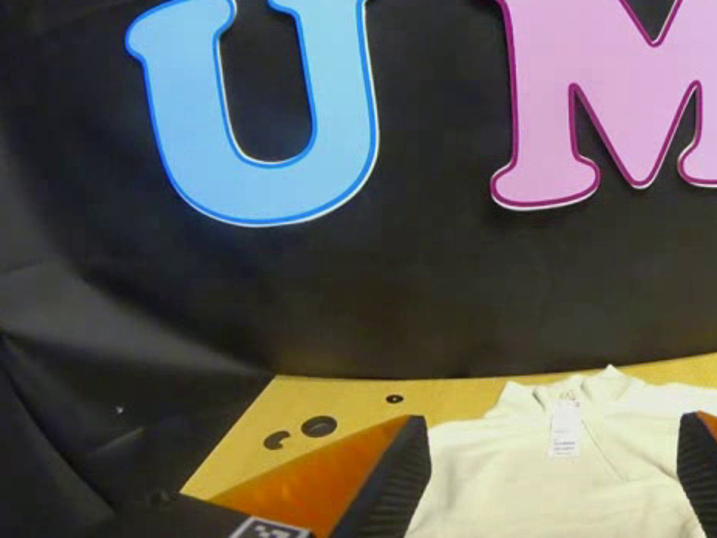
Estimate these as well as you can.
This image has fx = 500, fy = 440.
(1) Camera distance of the surface at (x=337, y=368)? Use cm. No need to be exact. Leave out the unit.
Solution: 76
(2) Give me the depth of the surface at (x=521, y=456). Use cm. No need to be exact. Leave out the unit.
Solution: 53
(3) how far the surface at (x=628, y=413) from the cream fleece garment near (x=570, y=532)
Use cm. No need to be exact. Leave out the unit.
Solution: 22
(4) which one closer to camera, the surface at (x=292, y=129) or the cream fleece garment near (x=570, y=532)?
Solution: cream fleece garment near (x=570, y=532)
(5) For this image, is the surface at (x=400, y=53) less than 30 cm away from the camera?
Solution: nope
(6) If you measured straight from the surface at (x=300, y=262) to the surface at (x=292, y=129) with a ruler, what would you get? Use cm. No need to be exact. Leave out the unit.
Solution: 19
(7) How much distance separates the camera from the surface at (x=300, y=262)? Use cm. No need to be exact. Leave out the unit.
Solution: 63
